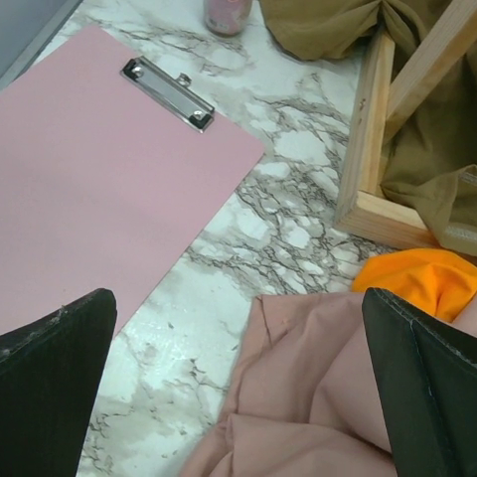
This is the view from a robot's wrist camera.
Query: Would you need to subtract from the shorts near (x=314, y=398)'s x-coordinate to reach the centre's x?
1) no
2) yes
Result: 2
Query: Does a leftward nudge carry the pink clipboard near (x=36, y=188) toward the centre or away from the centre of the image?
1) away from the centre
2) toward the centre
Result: 1
